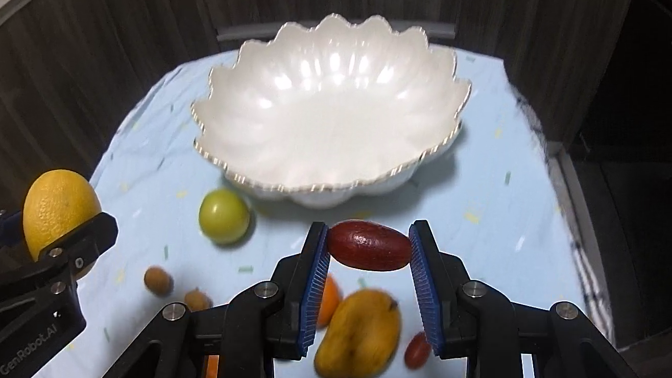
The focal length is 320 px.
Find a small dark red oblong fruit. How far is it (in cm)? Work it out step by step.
Position in the image: (359, 243)
Edges: (364, 269), (374, 222)
Span in pixels = sqrt((374 - 364)^2 + (269 - 222)^2) = 48 px
Real span ≈ 1.8 cm
Distance = focal length * real span / span in pixels = 320 * 1.8 / 48 = 12.0 cm
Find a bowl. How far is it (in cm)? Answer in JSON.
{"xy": [331, 112], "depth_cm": 36.4}
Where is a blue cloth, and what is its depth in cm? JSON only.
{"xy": [487, 200], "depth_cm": 27.4}
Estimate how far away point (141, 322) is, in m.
0.19
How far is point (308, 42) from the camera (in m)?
0.40
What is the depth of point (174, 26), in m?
0.68
